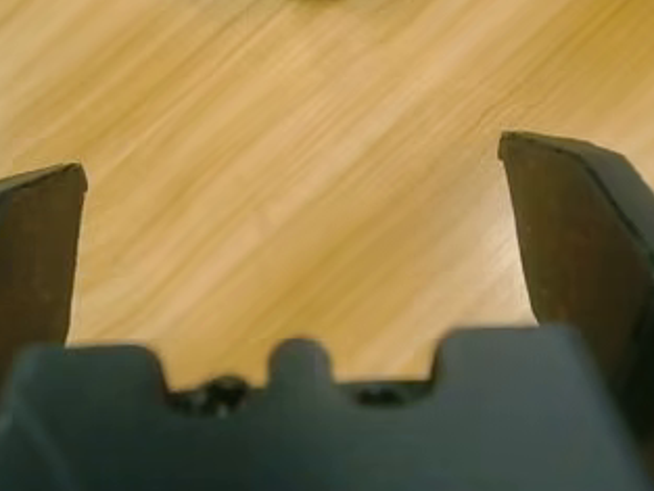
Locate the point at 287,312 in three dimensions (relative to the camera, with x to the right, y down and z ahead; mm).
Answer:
(-20, 33, 309)

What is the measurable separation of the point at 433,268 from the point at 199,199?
126mm

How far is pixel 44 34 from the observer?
351 mm

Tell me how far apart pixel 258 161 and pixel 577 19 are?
0.190 m

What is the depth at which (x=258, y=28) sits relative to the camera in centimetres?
34.5

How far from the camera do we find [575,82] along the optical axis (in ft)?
1.081

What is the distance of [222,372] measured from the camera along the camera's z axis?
0.304 meters

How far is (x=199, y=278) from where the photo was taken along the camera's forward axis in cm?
31.5

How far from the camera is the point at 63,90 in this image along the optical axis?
0.342 m

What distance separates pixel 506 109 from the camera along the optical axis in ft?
1.075

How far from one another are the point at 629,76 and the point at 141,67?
0.265 m

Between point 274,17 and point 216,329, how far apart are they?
0.583 feet

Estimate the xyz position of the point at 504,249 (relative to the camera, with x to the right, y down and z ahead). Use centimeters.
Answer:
(8.7, 0.2, 31.1)

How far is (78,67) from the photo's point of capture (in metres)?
0.345

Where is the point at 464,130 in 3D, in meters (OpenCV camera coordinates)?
(0.072, -0.060, 0.326)

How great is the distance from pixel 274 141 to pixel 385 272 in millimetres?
92

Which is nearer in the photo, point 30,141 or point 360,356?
point 360,356

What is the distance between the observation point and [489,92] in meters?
0.330
